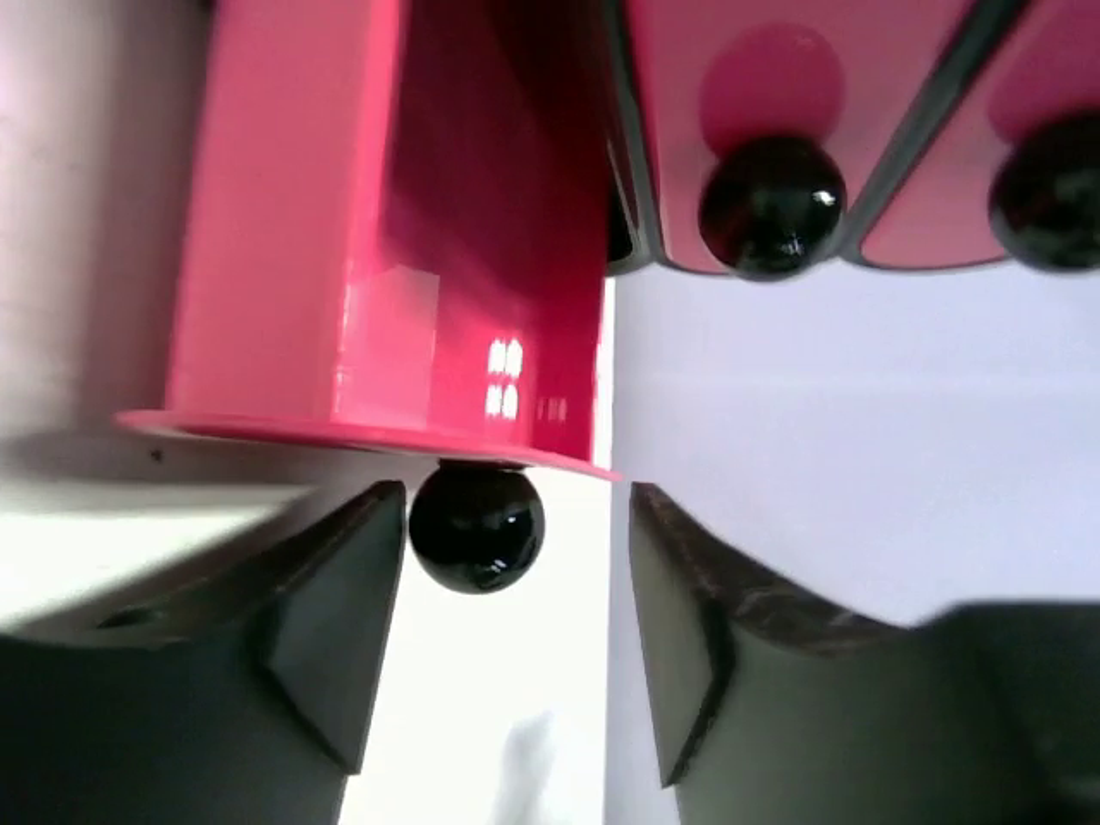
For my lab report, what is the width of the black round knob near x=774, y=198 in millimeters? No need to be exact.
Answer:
Roughly 28 millimetres.
